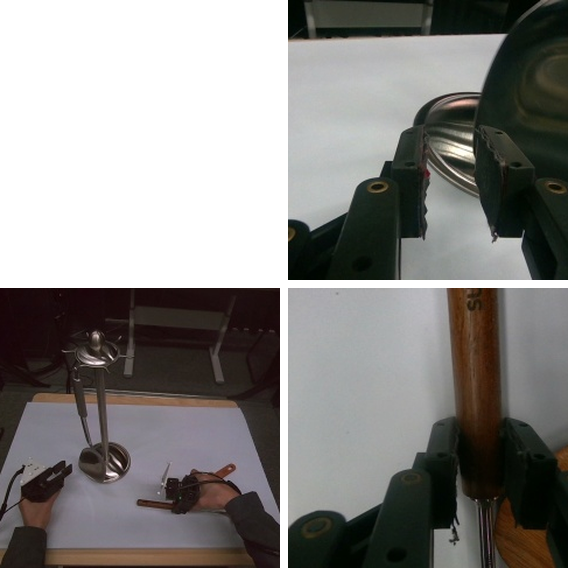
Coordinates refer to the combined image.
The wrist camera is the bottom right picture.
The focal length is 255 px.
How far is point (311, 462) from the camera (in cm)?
12.0
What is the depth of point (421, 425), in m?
0.113
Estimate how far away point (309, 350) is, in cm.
10.8
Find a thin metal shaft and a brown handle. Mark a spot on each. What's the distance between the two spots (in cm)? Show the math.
Thin metal shaft: at (486, 533), depth ~ 9.7 cm
Brown handle: at (476, 376), depth ~ 8.1 cm
Gap in the image plane ~ 5.7 cm
Depth gap = 9.7 - 8.1 = 1.6 cm
Straight-line distance = sqrt(gap in the image plane**2 + depth gap**2) = sqrt(5.7**2 + 1.6**2) = 5.9 cm
